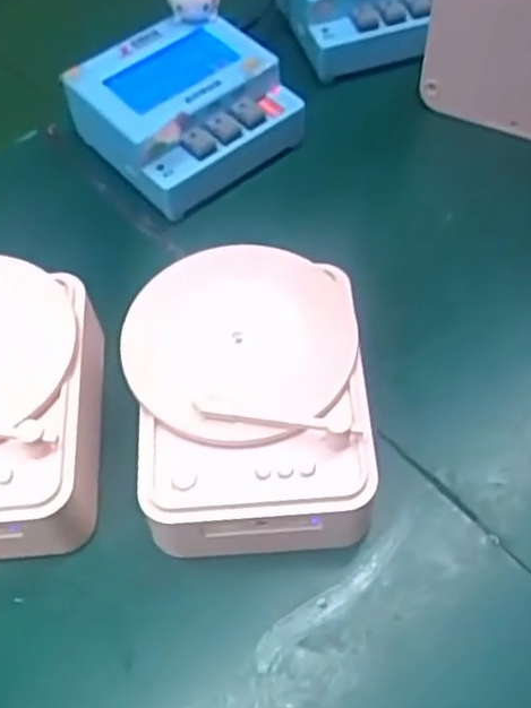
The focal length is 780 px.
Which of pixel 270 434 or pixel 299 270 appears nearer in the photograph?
pixel 270 434

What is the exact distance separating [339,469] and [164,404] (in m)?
0.077

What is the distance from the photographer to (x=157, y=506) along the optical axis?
30.6 cm

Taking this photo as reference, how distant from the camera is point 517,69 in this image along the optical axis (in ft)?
1.448

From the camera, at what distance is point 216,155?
436 mm

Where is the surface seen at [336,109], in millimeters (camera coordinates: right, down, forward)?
(44, -151, 493)

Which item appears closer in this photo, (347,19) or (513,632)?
(513,632)

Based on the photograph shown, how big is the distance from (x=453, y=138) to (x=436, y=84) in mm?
35

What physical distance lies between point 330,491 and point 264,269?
0.373 feet

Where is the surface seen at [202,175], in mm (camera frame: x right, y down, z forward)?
(-35, -98, 438)

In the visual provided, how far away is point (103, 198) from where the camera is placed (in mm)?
460

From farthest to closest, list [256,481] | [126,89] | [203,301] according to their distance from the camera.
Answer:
[126,89], [203,301], [256,481]

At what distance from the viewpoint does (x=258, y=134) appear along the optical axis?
0.444m

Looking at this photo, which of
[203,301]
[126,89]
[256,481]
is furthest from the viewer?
[126,89]

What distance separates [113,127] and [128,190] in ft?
0.123

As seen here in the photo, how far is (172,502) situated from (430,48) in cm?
30.7

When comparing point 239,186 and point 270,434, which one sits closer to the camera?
point 270,434

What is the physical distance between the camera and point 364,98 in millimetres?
499

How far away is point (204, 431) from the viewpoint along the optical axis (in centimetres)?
31.9

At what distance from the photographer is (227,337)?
34.9 cm

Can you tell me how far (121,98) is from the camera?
0.447 m

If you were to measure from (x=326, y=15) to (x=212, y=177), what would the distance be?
133mm

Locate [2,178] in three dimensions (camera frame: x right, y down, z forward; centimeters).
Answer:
(-15.7, -10.5, 47.3)
